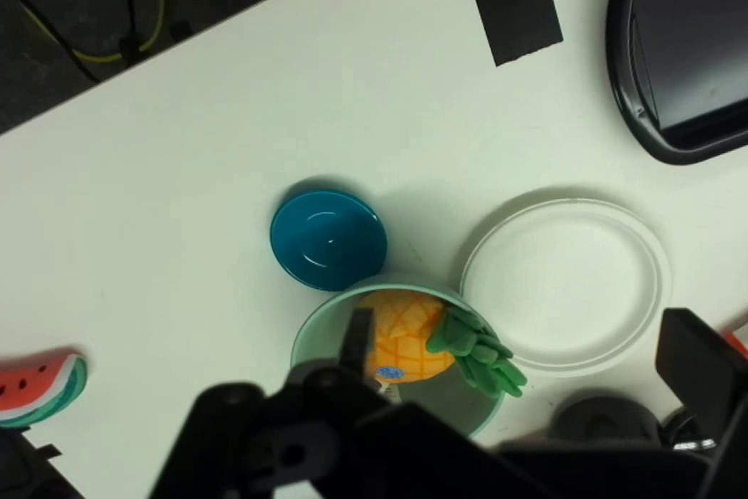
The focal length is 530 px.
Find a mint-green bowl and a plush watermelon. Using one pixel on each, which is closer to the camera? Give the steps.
Mint-green bowl: at (446, 404), depth ≈ 47.0 cm
Plush watermelon: at (21, 386), depth ≈ 52.2 cm
Compare the depths: 47.0 < 52.2
Closer to the camera: mint-green bowl
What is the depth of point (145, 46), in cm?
119.0
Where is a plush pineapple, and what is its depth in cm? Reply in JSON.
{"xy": [411, 333], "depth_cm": 39.0}
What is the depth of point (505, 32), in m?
0.376
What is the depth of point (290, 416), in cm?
11.2
